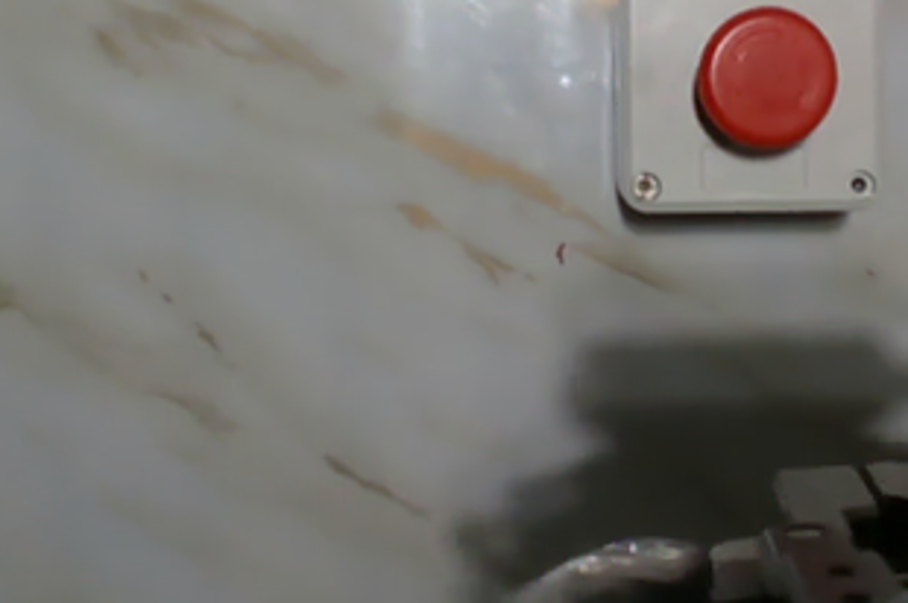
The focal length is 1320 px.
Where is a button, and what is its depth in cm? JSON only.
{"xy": [768, 62], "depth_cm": 33.0}
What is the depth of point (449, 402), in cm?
42.6
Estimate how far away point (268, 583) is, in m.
0.426
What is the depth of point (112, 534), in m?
0.423
